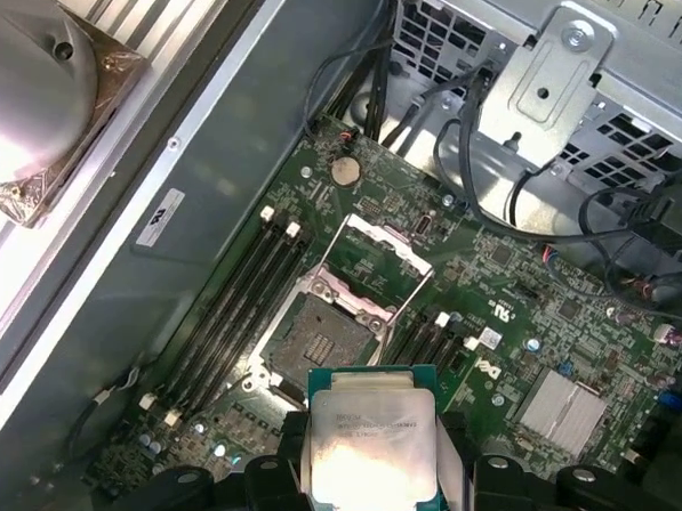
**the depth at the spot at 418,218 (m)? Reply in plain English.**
The distance between the camera and the spot at 418,218 comes out to 0.315 m.

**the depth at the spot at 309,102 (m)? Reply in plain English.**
The distance between the camera and the spot at 309,102 comes out to 0.287 m.

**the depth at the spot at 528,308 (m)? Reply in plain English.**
The distance between the camera and the spot at 528,308 comes out to 0.308 m.

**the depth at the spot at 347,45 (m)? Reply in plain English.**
The distance between the camera and the spot at 347,45 comes out to 0.303 m.

